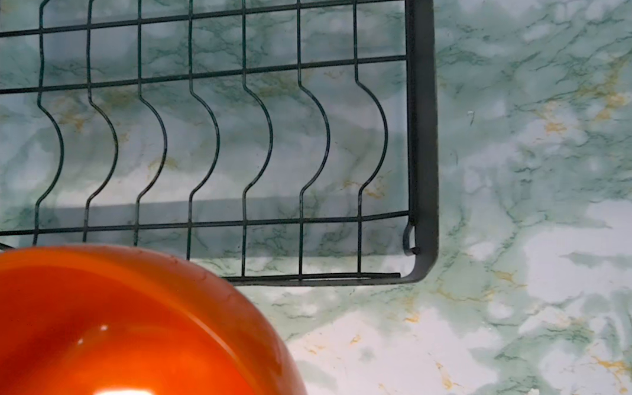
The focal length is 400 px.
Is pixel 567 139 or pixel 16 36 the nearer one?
pixel 567 139

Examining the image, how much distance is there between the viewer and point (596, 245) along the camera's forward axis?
0.838 ft

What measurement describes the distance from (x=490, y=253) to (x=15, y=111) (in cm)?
34.5

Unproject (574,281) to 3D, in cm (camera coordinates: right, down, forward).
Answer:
(16.1, 5.1, 25.2)

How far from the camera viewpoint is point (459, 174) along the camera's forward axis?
10.48 inches

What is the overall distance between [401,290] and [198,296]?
197 millimetres

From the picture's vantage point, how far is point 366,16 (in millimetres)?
285

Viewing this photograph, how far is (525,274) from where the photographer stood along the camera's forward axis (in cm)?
25.4

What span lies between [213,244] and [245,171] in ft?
0.17

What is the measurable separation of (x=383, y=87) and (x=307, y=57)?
0.06 m

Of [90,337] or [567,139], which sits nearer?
[90,337]

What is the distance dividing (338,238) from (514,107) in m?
0.14

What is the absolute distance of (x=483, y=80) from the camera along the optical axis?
0.907 ft

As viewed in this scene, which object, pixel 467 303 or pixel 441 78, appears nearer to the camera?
pixel 467 303

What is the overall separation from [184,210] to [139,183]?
0.122 ft

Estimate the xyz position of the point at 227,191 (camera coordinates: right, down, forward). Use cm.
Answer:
(-5.9, -0.3, 26.7)

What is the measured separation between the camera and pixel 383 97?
0.28m

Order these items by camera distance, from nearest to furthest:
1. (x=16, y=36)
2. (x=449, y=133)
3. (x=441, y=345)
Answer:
(x=441, y=345), (x=449, y=133), (x=16, y=36)

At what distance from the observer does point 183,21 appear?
290 mm

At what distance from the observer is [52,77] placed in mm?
288

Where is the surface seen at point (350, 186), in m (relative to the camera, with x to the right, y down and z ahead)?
(0.023, -0.005, 0.266)

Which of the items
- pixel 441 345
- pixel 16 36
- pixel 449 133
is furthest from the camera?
pixel 16 36

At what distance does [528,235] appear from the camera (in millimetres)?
258
